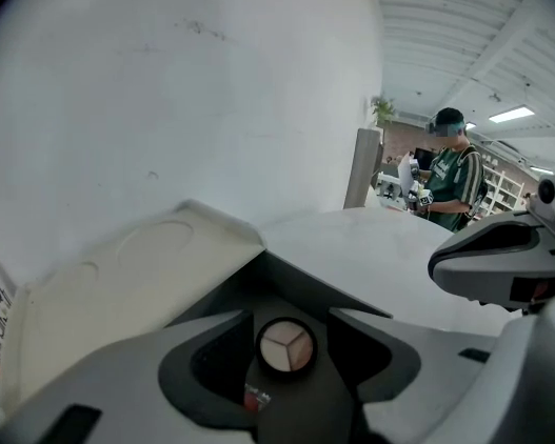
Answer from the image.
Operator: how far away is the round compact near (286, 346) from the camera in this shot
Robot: 10.3 centimeters, roughly.
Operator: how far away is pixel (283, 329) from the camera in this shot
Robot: Maybe 11.5 centimeters.
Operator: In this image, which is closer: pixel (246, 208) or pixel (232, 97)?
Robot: It looks like pixel (232, 97) is nearer.
